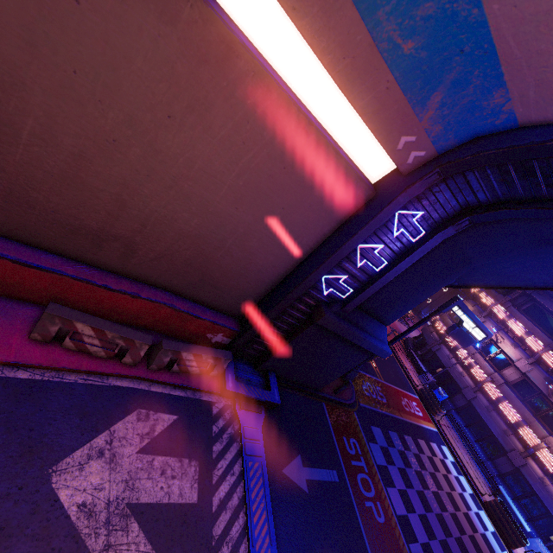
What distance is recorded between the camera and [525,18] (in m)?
4.01

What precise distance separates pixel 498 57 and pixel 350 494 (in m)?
13.2

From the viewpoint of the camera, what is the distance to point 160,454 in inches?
269

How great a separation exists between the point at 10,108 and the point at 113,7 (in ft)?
8.02

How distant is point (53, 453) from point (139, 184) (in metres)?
5.81

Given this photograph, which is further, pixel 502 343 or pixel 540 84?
pixel 502 343

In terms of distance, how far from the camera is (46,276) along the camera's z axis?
655cm

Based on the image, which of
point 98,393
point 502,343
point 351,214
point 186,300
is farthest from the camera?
point 502,343

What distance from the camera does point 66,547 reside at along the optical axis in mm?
4836

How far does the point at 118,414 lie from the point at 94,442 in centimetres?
76

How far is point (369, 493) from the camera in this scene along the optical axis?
1111 centimetres

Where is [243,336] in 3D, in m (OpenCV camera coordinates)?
(-1.17, 2.12, 9.74)

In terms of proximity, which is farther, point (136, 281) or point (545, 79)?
point (136, 281)

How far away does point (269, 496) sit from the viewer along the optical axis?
26.2ft

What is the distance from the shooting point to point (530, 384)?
22078 millimetres

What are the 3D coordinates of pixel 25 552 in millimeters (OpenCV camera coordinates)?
(-4092, 4501, 4508)

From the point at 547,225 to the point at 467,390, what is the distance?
22.0 metres

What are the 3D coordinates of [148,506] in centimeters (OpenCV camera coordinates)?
(-278, 499, 599)

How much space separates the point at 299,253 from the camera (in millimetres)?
8820

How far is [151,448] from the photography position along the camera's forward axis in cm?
679

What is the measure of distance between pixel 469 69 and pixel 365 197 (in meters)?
3.38

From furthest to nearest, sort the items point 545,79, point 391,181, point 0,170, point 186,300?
point 186,300, point 391,181, point 0,170, point 545,79
